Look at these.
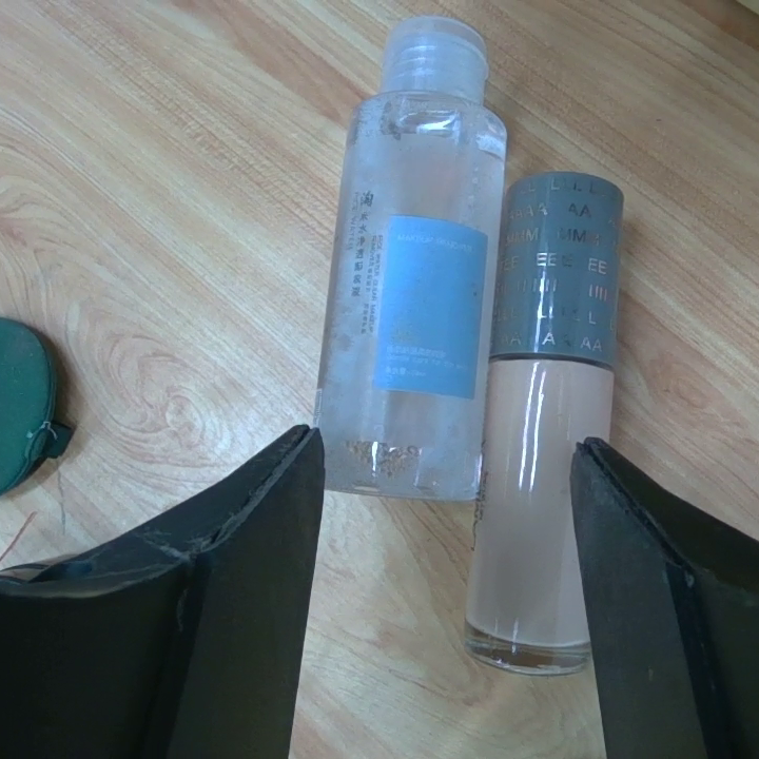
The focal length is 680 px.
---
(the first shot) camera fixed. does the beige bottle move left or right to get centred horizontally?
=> left
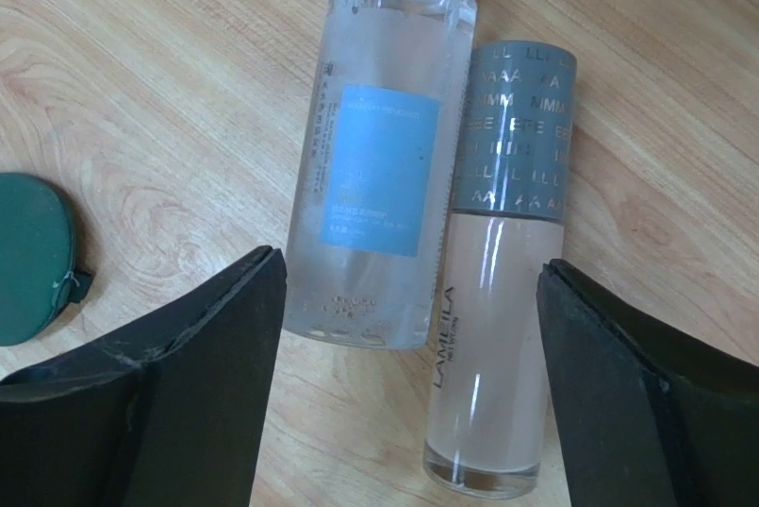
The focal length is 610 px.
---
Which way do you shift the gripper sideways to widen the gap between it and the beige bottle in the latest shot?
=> left
